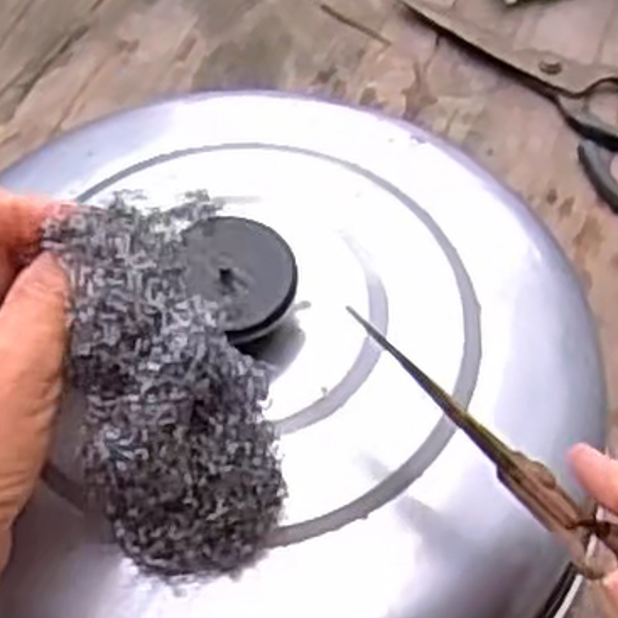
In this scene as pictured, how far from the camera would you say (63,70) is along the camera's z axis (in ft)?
2.014

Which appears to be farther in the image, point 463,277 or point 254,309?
point 463,277

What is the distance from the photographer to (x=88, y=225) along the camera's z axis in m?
0.364

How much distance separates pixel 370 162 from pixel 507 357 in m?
0.103

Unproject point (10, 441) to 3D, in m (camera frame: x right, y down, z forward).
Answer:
(-0.083, 0.037, 0.334)

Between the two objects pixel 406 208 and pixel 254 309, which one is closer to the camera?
pixel 254 309

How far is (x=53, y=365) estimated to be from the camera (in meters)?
0.343

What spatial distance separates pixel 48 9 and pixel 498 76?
9.37 inches

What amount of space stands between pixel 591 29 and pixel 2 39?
1.004 ft

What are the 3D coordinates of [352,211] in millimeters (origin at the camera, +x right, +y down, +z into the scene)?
(17, -37, 455)

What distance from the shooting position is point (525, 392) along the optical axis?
41.5 cm

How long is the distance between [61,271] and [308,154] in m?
0.143

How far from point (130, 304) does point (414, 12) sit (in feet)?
1.101

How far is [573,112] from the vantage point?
1.902 feet

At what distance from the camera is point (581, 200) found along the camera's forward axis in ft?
1.822

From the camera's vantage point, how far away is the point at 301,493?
0.430m

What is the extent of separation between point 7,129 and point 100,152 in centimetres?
12.5

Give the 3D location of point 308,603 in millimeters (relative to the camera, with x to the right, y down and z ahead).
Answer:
(0, 117, 465)

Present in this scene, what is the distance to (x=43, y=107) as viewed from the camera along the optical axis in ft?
1.958

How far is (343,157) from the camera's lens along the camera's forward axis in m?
0.477
